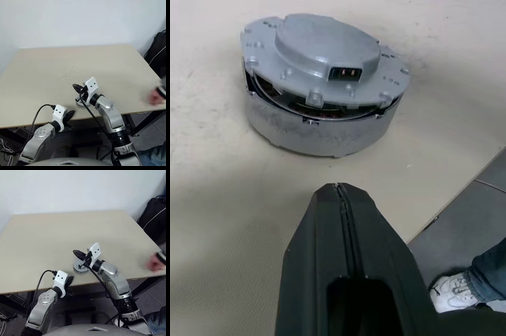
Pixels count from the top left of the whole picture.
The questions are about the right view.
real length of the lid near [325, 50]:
9.0 cm
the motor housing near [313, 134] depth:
13.9 cm
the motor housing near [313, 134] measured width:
8.4 cm
